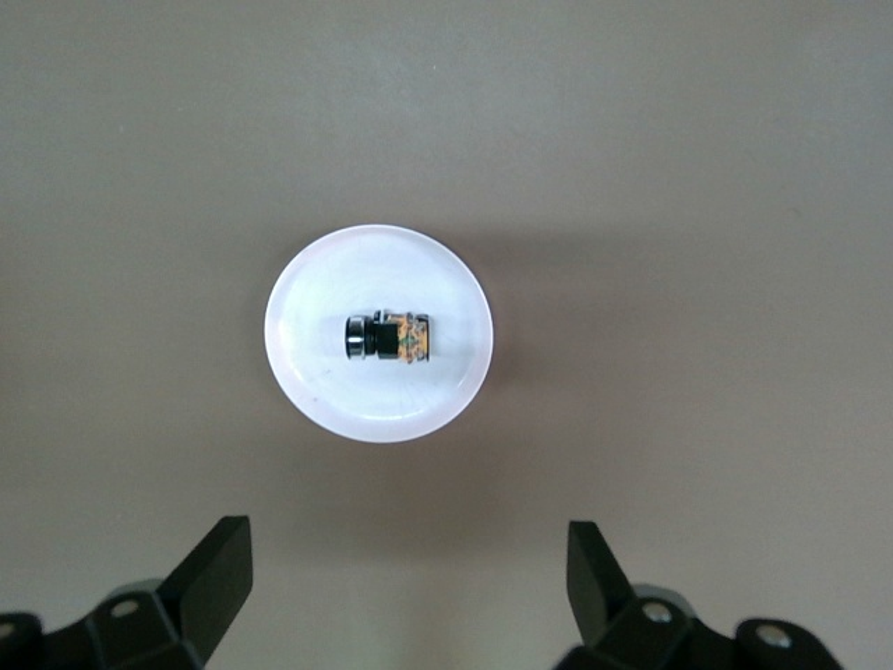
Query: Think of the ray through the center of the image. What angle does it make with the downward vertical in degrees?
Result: 17
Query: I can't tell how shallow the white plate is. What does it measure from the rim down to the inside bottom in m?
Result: 0.017
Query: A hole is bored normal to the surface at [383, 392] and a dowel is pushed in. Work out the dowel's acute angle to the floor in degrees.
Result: 90
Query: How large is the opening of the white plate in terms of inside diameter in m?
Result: 0.175
